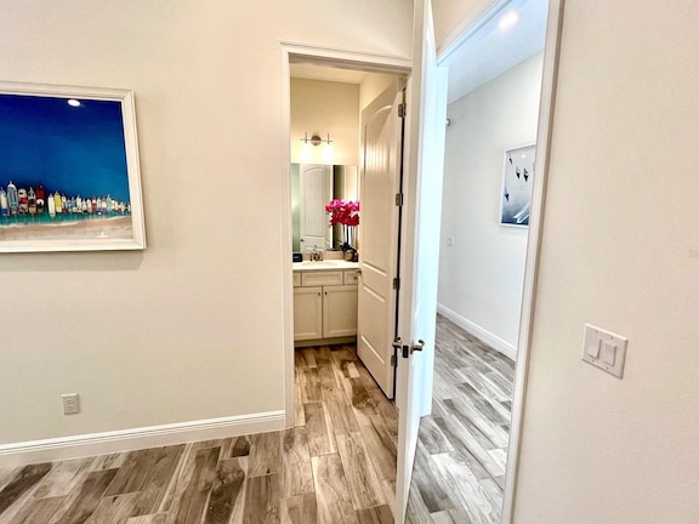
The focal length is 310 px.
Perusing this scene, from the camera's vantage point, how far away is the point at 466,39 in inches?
63.2

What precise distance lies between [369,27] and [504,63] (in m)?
1.68

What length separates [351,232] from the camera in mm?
3447

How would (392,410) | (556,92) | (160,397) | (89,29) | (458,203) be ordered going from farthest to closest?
(458,203) → (392,410) → (160,397) → (89,29) → (556,92)

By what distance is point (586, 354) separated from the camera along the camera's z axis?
980 millimetres

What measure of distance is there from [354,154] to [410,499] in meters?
2.97

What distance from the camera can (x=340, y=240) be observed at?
11.5ft

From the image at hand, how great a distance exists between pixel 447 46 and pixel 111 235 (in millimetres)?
2126

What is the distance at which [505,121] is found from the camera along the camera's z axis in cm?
308

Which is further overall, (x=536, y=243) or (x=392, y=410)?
(x=392, y=410)

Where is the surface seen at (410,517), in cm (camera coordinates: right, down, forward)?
(29, 120, 151)

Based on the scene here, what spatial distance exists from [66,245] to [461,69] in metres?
3.33

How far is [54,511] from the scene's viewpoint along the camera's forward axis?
1498 mm

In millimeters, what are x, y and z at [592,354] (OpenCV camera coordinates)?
(734, 278, 960)

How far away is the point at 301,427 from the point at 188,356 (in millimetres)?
874

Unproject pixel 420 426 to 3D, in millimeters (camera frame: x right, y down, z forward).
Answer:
(477, 1105, 2143)

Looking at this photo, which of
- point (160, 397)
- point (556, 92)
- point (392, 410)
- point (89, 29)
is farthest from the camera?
point (392, 410)

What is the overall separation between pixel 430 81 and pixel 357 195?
1966 millimetres

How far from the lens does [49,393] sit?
173 centimetres

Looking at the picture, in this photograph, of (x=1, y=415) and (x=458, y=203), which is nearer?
(x=1, y=415)

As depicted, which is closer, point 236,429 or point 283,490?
point 283,490

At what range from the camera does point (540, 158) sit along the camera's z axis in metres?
1.10

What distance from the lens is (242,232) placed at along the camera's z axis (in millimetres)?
1835
